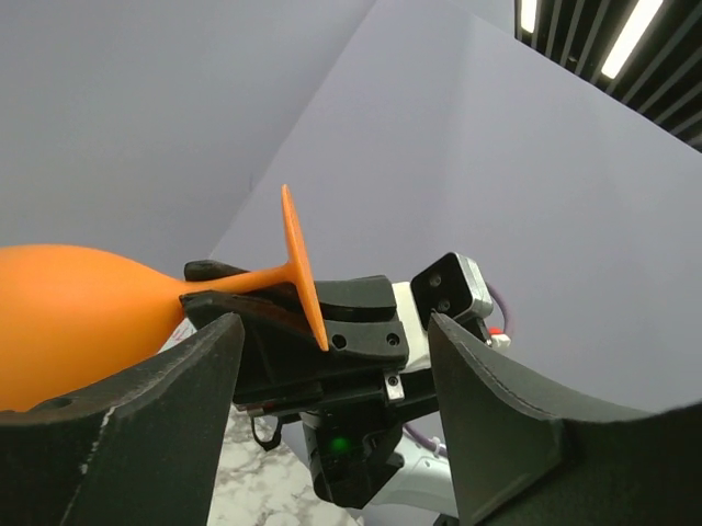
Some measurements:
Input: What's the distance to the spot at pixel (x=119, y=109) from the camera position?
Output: around 60.6 centimeters
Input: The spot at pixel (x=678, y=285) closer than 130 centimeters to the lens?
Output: yes
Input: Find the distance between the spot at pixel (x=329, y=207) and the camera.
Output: around 93.3 centimeters
